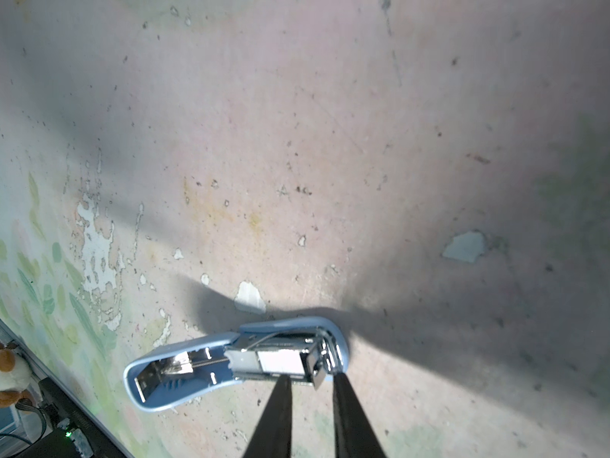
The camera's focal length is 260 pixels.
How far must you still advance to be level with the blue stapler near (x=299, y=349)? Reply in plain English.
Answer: Measured along the approach axis, the fingertips are short of the blue stapler near (x=299, y=349) by 1.4 centimetres.
